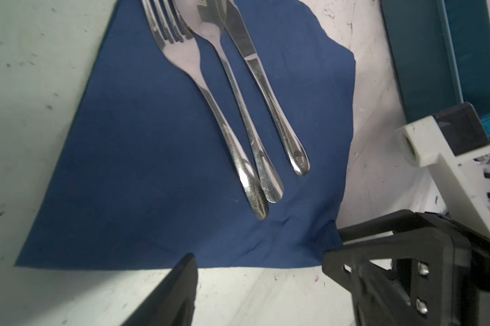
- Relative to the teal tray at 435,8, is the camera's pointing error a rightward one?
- No.
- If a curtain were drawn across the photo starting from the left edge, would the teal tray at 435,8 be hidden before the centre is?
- No.
